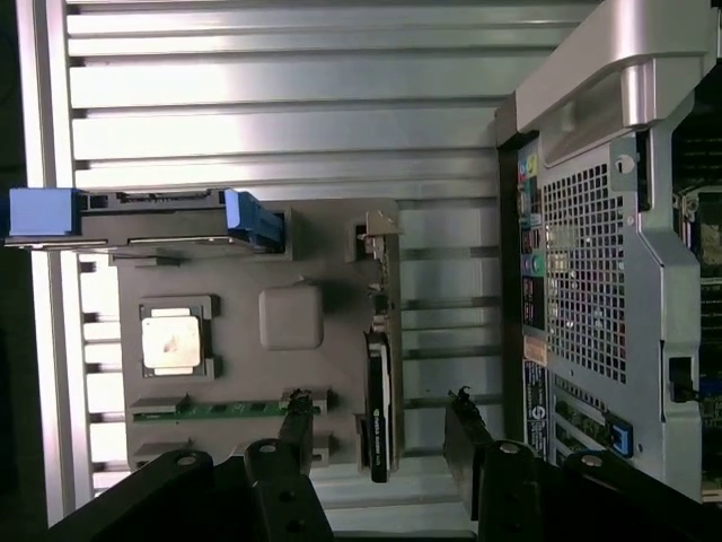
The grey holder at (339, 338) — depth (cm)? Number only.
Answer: 34.7
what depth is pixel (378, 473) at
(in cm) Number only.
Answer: 27.7
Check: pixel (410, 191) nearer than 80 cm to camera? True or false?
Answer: True.
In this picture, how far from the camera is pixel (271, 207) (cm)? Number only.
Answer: 33.6
